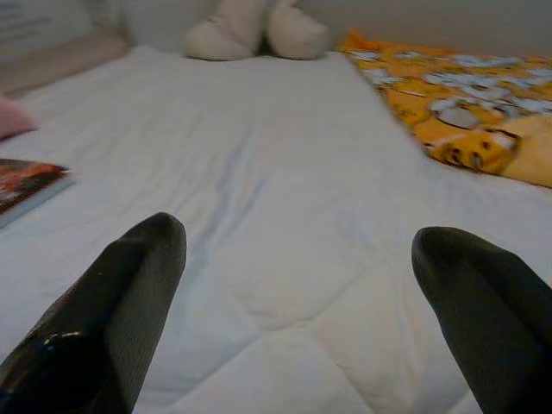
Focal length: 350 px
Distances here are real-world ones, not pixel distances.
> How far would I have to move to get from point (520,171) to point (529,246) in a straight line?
0.149 metres
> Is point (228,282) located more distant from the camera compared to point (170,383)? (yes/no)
Yes
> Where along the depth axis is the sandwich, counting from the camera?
I'd need a view that shows the sandwich, and this one doesn't.
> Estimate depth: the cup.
I'd need a view that shows the cup, and this one doesn't.
